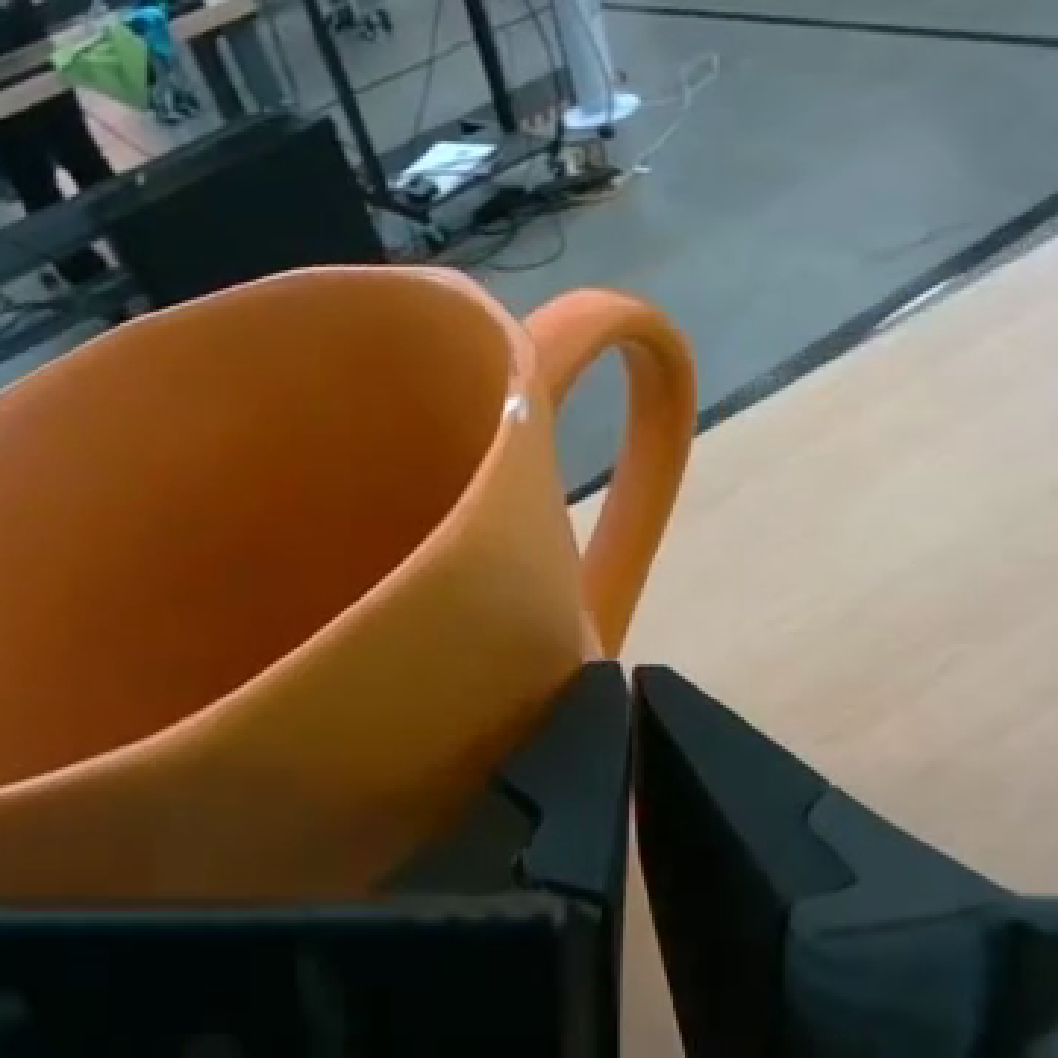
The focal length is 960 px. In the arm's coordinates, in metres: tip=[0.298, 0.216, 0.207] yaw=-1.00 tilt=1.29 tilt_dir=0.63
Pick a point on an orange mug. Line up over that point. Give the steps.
Orange mug: at (157, 656)
Where the gripper would land: (628, 705)
Gap right in the image ≈ -0.071 m
Gap up in the image ≈ 0.029 m
Image right, in the arm's axes = (cos(yaw), sin(yaw)) = (cos(-1.00), sin(-1.00)) = (0.540, -0.841)
Image up, in the arm's axes = (-sin(yaw), cos(yaw)) = (0.841, 0.540)
Move = gap right * image right + gap up * image up = -0.071 * (0.540, -0.841) + 0.029 * (0.841, 0.540) = (-0.014, 0.075) m
New position = tip + move = (0.298, 0.216) + (-0.014, 0.075) = (0.284, 0.291) m
Length of the move = sqrt((-0.014)^2 + 0.075^2) = 0.076 m
Lined up already (within 0.02 m)? 0.076 >= 0.02, so no
